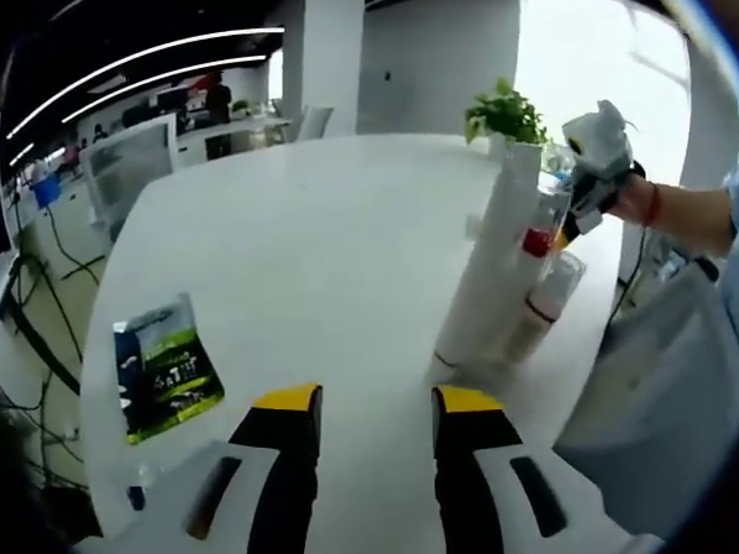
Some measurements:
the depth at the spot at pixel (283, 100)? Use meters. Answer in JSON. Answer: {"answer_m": 2.569}
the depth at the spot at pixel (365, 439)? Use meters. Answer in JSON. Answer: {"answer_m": 0.164}
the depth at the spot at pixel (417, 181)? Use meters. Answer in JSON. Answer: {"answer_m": 0.605}
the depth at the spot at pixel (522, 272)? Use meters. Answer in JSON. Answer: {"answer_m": 0.159}
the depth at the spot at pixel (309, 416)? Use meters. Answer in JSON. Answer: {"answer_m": 0.080}
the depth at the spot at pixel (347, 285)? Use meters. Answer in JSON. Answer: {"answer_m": 0.295}
